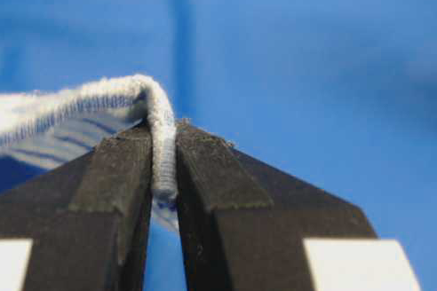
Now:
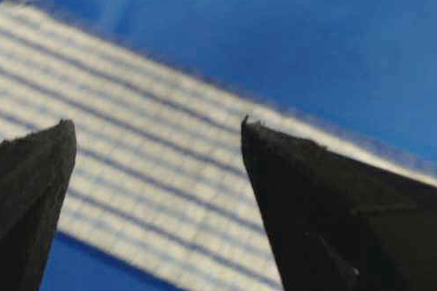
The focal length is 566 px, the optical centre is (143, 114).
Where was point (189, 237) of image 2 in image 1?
out of view
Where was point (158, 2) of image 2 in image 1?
out of view
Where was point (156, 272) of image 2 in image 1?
out of view
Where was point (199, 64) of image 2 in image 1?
out of view
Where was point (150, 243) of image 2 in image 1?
out of view
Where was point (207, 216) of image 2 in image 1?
out of view
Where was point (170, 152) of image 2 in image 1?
out of view
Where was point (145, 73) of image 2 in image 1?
out of view
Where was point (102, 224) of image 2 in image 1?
out of view
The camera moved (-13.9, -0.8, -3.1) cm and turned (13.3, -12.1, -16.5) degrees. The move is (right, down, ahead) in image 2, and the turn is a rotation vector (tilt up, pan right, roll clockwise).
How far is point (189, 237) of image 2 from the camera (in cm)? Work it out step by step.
Same point in image 1: out of view, so can't triangulate
Depth ≈ 31.7 cm
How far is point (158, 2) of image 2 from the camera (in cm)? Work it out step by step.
Same point in image 1: out of view, so can't triangulate
Depth ≈ 41.3 cm
